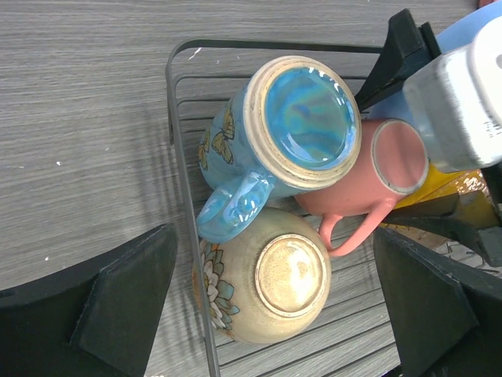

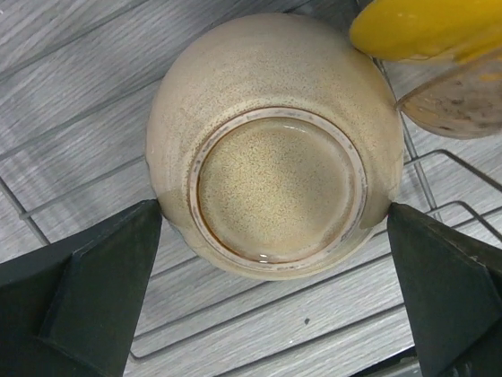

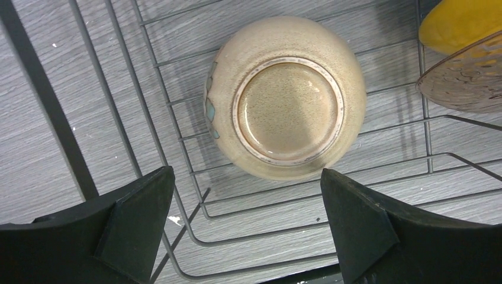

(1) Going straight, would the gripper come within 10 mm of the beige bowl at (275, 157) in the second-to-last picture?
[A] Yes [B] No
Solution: B
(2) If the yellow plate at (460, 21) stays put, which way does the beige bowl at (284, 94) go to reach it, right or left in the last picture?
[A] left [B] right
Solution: B
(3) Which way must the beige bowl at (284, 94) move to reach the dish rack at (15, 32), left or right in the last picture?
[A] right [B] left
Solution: B
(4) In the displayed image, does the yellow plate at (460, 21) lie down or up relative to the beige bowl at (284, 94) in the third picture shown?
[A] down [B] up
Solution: B
